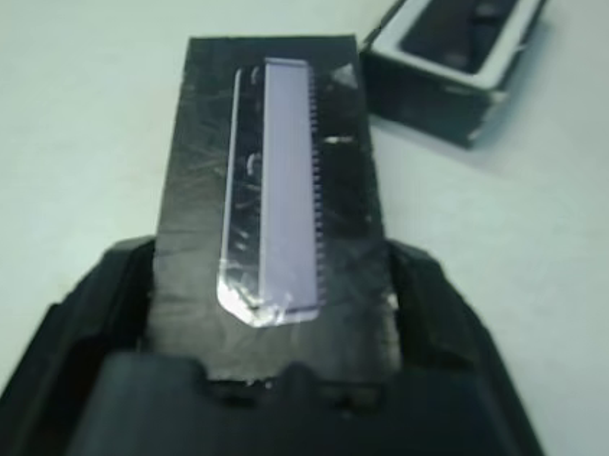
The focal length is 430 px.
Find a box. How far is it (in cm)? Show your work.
Position in the image: (440, 58)
Endpoints: (394, 7), (518, 60)
Span in pixels = √((518 - 394)² + (60 - 7)²) = 135 px
Physical span ≈ 4.8 cm
Distance from the camera = focal length · physical span / span in pixels = 430 · 4.8 / 135 = 15.3 cm
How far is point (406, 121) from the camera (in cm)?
15.5
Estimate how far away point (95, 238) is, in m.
0.132
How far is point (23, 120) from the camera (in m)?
0.158
